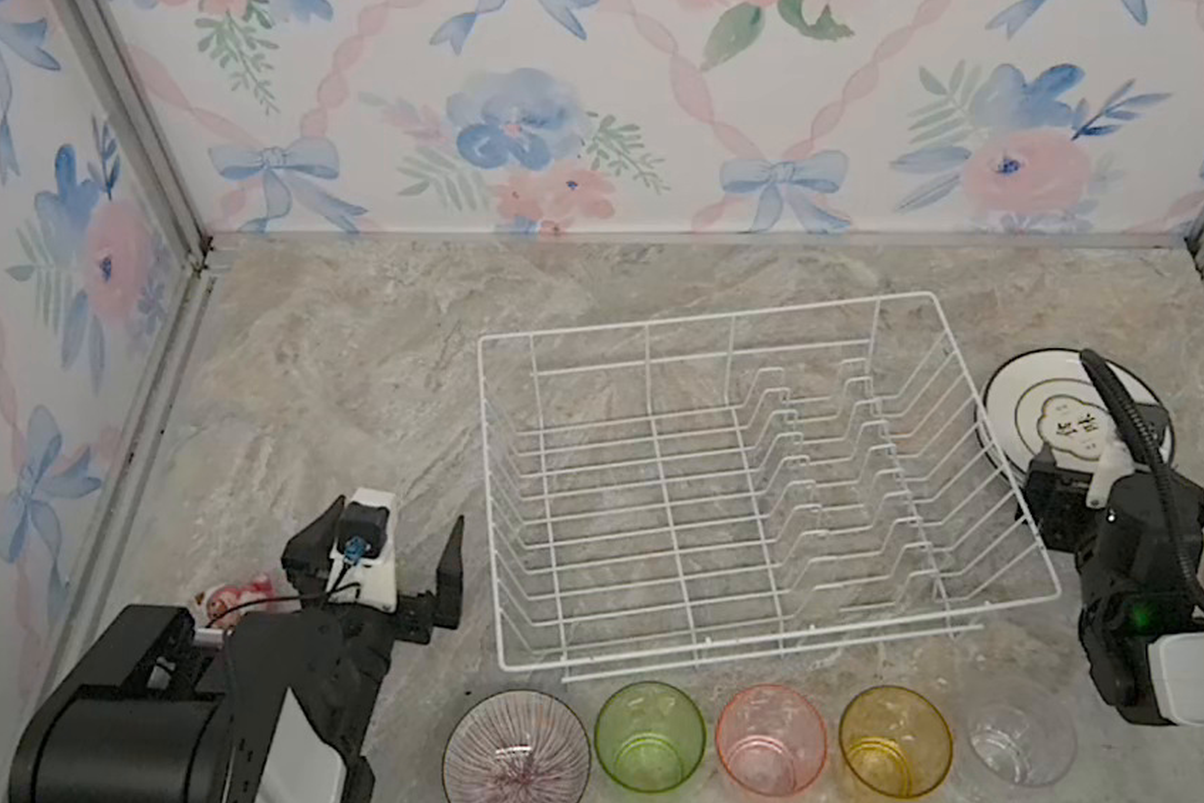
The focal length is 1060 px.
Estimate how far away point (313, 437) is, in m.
1.06
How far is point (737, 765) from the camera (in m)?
0.86
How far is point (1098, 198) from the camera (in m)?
1.23
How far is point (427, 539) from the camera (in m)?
0.99
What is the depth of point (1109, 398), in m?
0.73
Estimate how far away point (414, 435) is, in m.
1.06
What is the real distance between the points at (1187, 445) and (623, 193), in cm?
64.8
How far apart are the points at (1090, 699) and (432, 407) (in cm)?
66.6
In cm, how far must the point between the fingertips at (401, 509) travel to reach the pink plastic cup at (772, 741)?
35.9
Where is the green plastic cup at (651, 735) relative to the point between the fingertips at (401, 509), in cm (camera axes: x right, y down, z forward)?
20.9, 18.0, -2.3
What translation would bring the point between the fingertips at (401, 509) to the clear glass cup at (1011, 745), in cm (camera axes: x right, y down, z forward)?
50.2, 18.9, -2.0
